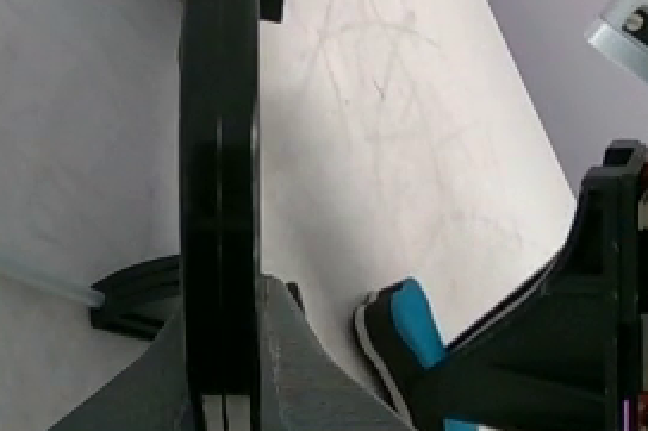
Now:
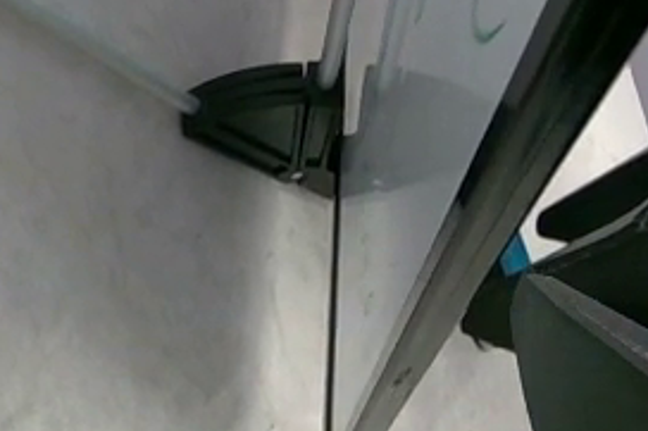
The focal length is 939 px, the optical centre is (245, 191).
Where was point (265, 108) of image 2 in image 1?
[167, 297]
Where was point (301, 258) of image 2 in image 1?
hidden
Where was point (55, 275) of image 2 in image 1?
out of view
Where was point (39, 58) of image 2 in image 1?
out of view
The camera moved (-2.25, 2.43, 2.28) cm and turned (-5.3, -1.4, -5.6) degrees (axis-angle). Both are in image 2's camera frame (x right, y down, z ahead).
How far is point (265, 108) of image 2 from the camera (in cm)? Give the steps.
Same point in image 1: (167, 297)
Lens distortion: small
With the camera's turn undone = (167, 297) rotated by (5.3, 1.4, 5.6) degrees = (185, 203)
Parallax in y = 203 - 108 = 95 px
Pixels from centre = 203 - 191 = 12 px
Depth = (focal length * move down - pixels from centre * move ahead) / parallax = (939 * 2.43 - 12 * 2.28) / 95 = (2281.77 - 27.36) / 95 = 2254.41 / 95 = 23.7 cm
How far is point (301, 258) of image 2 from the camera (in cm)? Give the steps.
Same point in image 1: hidden, so can't triangulate
Depth by eye: about 27.6 cm
